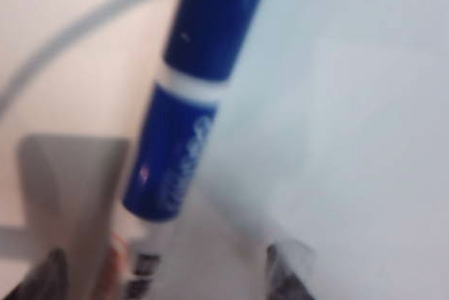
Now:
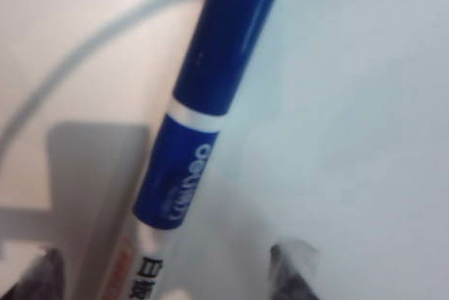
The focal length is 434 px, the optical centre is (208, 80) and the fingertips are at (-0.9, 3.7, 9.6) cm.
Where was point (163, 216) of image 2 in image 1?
[159, 205]
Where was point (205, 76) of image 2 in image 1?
[202, 31]
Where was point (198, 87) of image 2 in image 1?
[195, 47]
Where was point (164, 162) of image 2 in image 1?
[153, 144]
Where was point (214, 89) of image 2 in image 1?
[214, 47]
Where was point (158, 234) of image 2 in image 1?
[154, 227]
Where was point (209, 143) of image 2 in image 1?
[208, 115]
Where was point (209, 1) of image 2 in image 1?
out of view
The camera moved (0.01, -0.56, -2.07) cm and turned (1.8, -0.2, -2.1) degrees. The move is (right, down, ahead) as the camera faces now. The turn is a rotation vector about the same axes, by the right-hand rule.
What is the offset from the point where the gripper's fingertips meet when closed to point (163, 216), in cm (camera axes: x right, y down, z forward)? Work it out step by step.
Match in image 1: (159, 205)
Lens distortion: small
With the camera's turn undone = (159, 205) rotated by (-1.8, 0.2, 2.1) degrees = (155, 218)
Disparity in x = 155 − 163 = -8 px, too small to triangulate
Estimated depth ≈ 11.2 cm
Right of the camera = (x − centre x) × depth / focal length = (163 − 208) × 11.2 / 434 = -1.2 cm
Down from the camera = (y − centre y) × depth / focal length = (216 − 80) × 11.2 / 434 = 3.5 cm
Offset = (right, down, depth) − fingertips = (-1.2, 3.5, 11.2) − (-0.9, 3.7, 9.6) = (-0.3, -0.2, 1.6) cm
Between the fingers? maybe
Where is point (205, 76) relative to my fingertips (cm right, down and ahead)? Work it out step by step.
Match in image 1: (202, 31)
Lens distortion: small
With the camera's turn undone = (202, 31) rotated by (-1.8, 0.2, 2.1) degrees = (205, 45)
Disparity in y = 45 − 76 = -31 px
Pixels from centre = 45 − 80 = -35 px
Depth = (focal length × move down − pixels from centre × move ahead) / disparity = (434 × (-0.56) − (-35) × (-2.07)) / (-31) = (-243.04 − 72.45) / (-31) = -315.49 / (-31) = 10.2 cm
Right of the camera = (x − centre x) × depth / focal length = (205 − 208) × 10.2 / 434 = -0.1 cm
Down from the camera = (y − centre y) × depth / focal length = (76 − 80) × 10.2 / 434 = -0.1 cm
Offset = (right, down, depth) − fingertips = (-0.1, -0.1, 10.2) − (-0.9, 3.7, 9.6) = (0.8, -3.8, 0.6) cm
Between the fingers? no
